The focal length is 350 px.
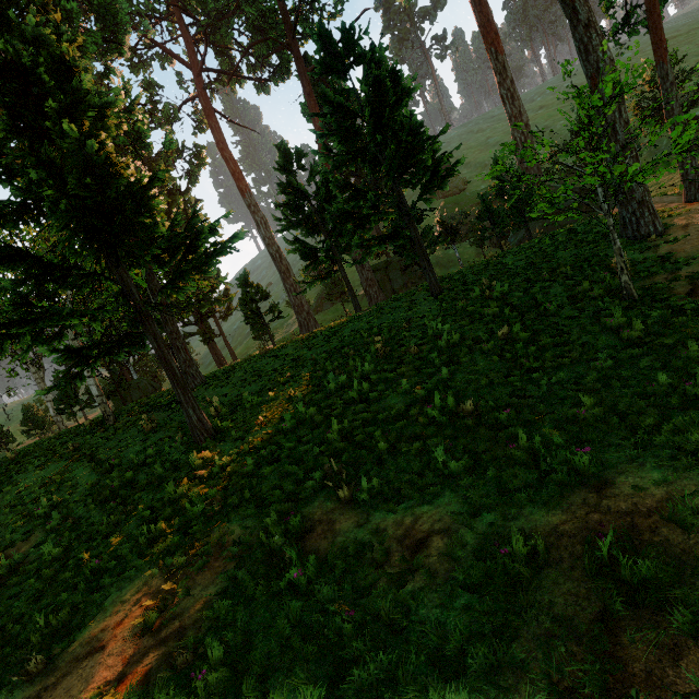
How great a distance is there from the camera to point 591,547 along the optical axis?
3.53 m

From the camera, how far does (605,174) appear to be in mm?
7578

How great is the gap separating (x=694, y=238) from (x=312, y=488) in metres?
13.9

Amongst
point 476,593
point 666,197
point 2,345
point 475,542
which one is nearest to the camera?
point 476,593

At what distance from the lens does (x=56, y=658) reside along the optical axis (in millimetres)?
5270

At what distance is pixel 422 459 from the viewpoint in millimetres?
6535

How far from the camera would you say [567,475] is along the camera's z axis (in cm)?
459

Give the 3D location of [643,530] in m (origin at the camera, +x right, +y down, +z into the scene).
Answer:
(2.94, 1.80, 3.49)

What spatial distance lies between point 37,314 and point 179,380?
3.70 metres

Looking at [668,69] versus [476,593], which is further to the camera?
[668,69]

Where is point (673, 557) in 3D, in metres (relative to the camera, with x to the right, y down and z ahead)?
(2.88, 1.85, 3.11)

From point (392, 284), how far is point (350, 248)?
839 centimetres

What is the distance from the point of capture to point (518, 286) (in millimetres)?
12359

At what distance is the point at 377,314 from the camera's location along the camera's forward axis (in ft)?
52.5

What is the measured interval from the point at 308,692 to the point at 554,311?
1007 cm

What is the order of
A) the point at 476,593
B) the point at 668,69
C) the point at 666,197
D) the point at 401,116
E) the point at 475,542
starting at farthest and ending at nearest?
the point at 666,197, the point at 668,69, the point at 401,116, the point at 475,542, the point at 476,593

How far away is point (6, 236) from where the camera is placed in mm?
13070

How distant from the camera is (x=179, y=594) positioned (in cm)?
538

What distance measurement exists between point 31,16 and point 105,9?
7277 millimetres

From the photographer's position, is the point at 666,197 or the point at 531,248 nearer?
the point at 531,248

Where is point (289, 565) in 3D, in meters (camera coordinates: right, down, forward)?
(-0.83, 3.01, 4.87)

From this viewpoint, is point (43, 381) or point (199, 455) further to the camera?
point (43, 381)

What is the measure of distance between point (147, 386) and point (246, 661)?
31.0 metres
